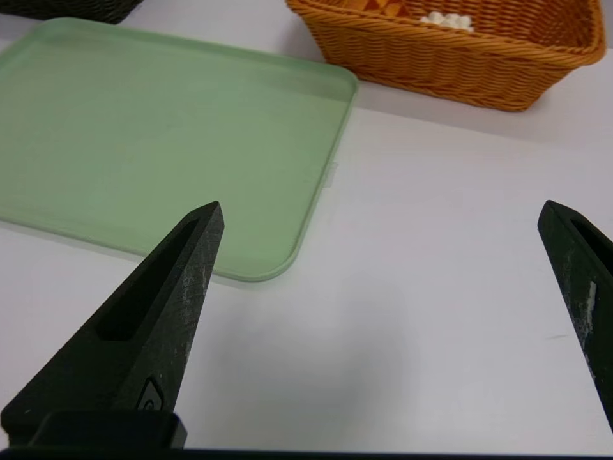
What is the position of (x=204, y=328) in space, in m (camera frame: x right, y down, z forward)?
(-0.070, 0.068, 0.293)

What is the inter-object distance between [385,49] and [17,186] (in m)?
0.346

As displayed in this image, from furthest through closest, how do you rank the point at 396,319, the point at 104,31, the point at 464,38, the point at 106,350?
the point at 104,31, the point at 464,38, the point at 396,319, the point at 106,350

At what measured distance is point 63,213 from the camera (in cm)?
35.2

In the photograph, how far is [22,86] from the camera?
0.449 m

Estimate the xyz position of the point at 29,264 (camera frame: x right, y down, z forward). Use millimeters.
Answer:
(-207, 26, 329)

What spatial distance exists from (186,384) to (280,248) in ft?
0.379

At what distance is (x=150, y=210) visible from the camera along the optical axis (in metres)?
0.352

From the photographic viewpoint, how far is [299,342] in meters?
0.284

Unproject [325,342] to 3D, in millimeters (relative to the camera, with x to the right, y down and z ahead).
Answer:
(13, 77, 283)

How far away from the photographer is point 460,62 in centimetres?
37.2

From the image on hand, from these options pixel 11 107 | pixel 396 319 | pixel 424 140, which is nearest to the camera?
pixel 396 319

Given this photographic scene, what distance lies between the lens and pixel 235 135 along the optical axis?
15.68 inches

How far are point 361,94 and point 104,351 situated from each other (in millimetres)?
406

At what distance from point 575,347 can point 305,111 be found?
31.0 centimetres

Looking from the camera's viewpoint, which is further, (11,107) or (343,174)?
(11,107)

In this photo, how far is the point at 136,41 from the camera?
493 millimetres

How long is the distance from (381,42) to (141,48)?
0.907 ft

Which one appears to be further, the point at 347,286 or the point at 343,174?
the point at 343,174

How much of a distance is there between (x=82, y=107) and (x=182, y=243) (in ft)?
1.301

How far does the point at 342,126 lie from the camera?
394 mm

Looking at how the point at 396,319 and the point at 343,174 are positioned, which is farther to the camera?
the point at 343,174

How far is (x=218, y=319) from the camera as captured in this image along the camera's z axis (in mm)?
297
